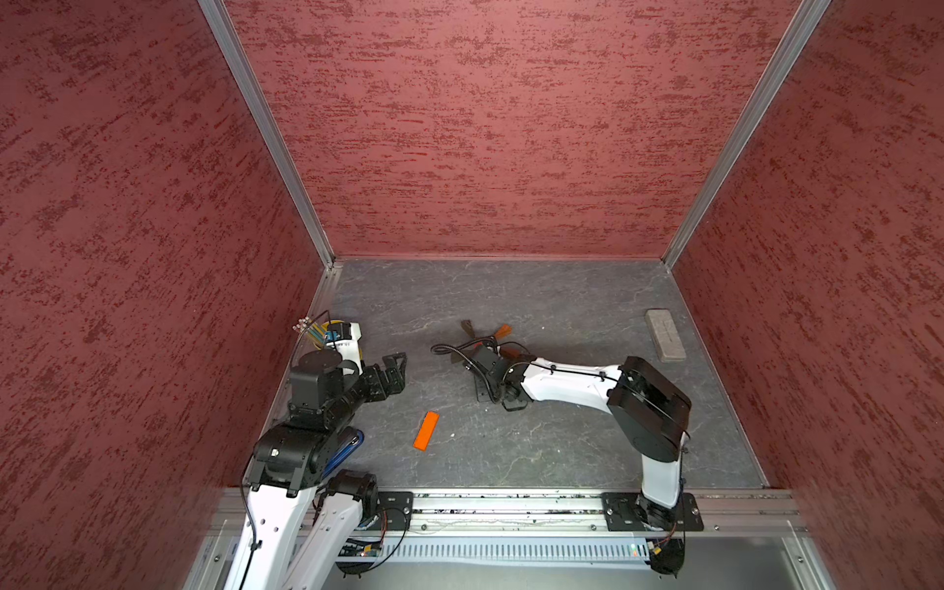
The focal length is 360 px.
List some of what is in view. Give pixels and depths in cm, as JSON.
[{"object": "orange flat block", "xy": [429, 422], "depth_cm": 87.2}, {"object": "aluminium base rail", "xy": [431, 509], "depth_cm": 76.8}, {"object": "blue stapler", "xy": [336, 462], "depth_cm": 80.7}, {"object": "grey rectangular eraser block", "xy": [660, 321], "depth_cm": 103.7}]
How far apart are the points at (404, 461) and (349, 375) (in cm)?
34.1
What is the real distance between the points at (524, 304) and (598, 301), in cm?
23.8
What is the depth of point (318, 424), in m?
0.486
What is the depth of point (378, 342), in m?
1.019
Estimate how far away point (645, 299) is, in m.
1.135
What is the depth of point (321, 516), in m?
0.599
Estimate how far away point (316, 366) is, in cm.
48.7
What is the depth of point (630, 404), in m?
0.484
